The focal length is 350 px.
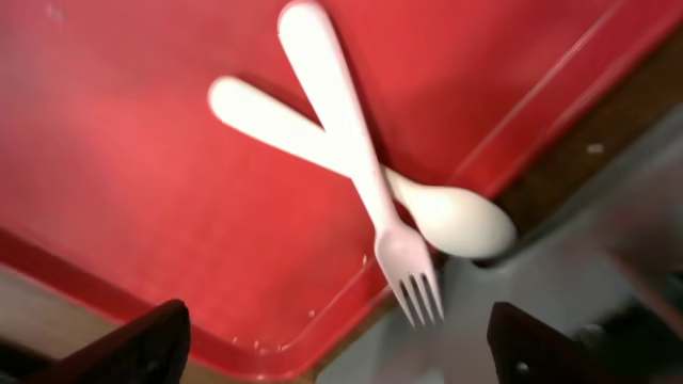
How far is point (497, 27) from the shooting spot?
5.49 inches

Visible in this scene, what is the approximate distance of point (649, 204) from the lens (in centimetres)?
12.1

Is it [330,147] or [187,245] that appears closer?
[330,147]

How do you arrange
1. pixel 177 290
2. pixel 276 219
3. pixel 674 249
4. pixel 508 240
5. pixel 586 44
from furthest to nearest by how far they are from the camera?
pixel 177 290, pixel 276 219, pixel 508 240, pixel 586 44, pixel 674 249

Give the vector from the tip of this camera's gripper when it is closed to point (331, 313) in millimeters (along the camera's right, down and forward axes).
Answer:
(-4, 42, 123)

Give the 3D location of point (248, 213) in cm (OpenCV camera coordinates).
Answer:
(-5.0, 1.2, 19.3)

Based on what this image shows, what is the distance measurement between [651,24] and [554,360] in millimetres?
132

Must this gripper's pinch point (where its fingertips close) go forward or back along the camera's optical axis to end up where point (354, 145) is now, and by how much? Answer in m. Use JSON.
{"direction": "forward", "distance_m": 0.062}

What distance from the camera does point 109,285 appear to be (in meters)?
0.228

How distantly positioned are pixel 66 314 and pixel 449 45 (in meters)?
0.307

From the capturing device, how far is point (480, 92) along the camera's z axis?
0.496ft

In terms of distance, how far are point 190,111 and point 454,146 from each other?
0.128 metres

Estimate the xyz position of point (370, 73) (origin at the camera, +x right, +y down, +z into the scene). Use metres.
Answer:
(0.014, -0.052, 0.152)

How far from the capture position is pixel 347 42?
0.484 ft

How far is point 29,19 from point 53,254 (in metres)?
0.142

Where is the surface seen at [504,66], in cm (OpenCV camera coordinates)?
(7.0, -5.3, 14.6)

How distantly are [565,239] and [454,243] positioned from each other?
0.045m

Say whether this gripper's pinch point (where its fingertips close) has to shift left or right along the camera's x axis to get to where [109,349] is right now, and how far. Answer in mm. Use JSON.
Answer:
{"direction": "left", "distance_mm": 43}

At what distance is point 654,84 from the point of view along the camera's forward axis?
14.0cm

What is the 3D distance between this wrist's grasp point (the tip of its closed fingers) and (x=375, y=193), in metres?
0.078

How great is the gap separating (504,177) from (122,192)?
0.658 ft

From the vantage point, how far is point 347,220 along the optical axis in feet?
0.617

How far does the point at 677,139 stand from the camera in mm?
125

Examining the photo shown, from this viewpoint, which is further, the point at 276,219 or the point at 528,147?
the point at 276,219

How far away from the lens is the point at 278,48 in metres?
0.151

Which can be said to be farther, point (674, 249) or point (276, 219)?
point (276, 219)

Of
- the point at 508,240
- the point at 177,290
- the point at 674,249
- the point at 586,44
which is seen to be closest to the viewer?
the point at 674,249
